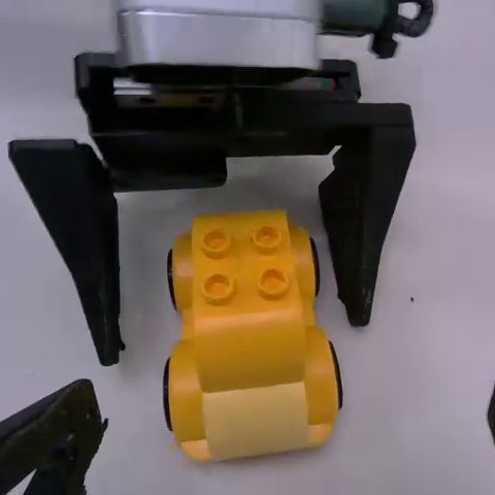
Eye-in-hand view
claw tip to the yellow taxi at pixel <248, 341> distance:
28 millimetres
